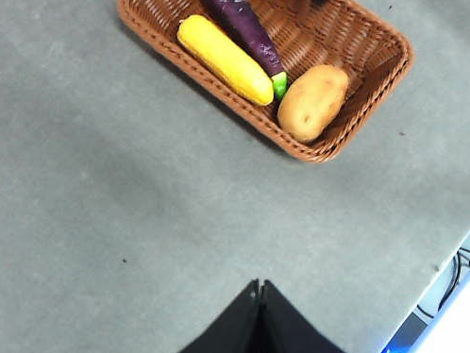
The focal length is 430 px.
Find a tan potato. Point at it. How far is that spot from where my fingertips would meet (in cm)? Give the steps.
Where the fingertips would meet: at (259, 294), depth ≈ 13.3 cm
Tan potato: at (311, 103), depth ≈ 45.8 cm
Ahead = object depth − fingertip depth = 45.8 − 13.3 = 32.5 cm
Right of the fingertips ≈ 5.5 cm
Down from the fingertips ≈ -13.9 cm
Straight-line distance = √(ahead² + right² + down²) = √(32.5² + 5.5² + (-13.9)²) = 35.8 cm
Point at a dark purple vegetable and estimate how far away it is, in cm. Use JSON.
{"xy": [239, 20], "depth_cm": 47.7}
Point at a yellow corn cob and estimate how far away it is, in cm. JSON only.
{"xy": [226, 58], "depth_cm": 46.0}
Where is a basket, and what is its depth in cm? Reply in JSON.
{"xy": [366, 42], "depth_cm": 49.8}
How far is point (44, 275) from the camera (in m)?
0.432
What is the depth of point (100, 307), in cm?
42.6
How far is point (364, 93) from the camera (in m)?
0.473
